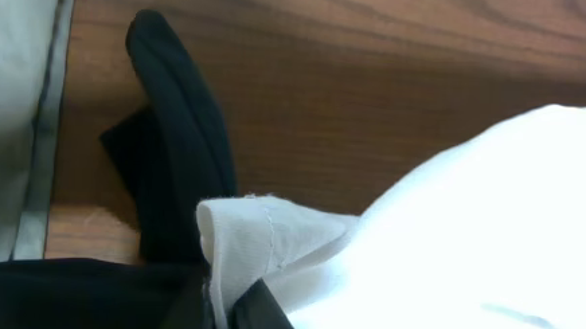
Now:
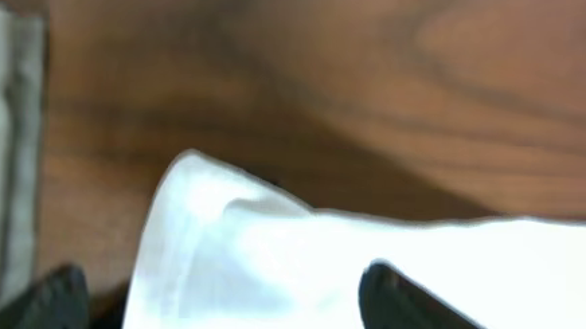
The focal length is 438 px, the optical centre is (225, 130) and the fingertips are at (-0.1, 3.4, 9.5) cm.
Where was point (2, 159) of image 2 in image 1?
[53, 8]
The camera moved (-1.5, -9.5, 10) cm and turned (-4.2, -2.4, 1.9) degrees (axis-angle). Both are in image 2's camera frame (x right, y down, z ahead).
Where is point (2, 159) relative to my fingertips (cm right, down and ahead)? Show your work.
In image 1: (53, 8)
Lens distortion: small
Without the rotation = (53, 8) rotated by (4.2, 2.4, -1.9) degrees = (66, -20)
Disparity in y = -20 - 159 = -179 px
Pixels from centre = -20 - 130 = -150 px
Depth = (focal length * move down - pixels from centre * move ahead) / disparity = (438 * (-9.5) - (-150) * 10) / (-179) = (-4161 - (-1500)) / (-179) = -2661 / (-179) = 14.9 cm
Right of the camera = (x - centre x) * depth / focal length = (2 - 225) * 14.9 / 438 = -7.6 cm
Down from the camera = (y - centre y) * depth / focal length = (159 - 130) * 14.9 / 438 = 1.0 cm
From the fingertips = (right, down, depth) - fingertips = (-7.6, 1.0, 14.9) - (-0.1, 3.4, 9.5) = (-7.5, -2.4, 5.4) cm
Between the fingers? no
